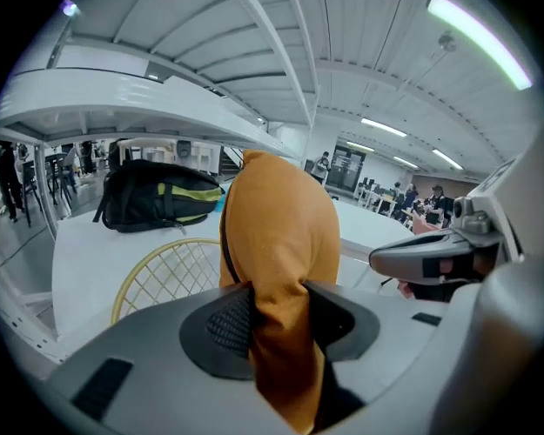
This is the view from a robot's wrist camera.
Q1. How much distance separates the camera from the cushion at [279, 231]? Give it in inches. Roughly is fine. Leave out the unit.
A1. 4

Q2. Guess how far point [191, 177] is from the lens. Give it in inches. Roughly is fine. Leave out the unit.
A2. 17

Q3. Next: point [388, 264] or point [277, 339], which is closer to the camera?
A3. point [277, 339]

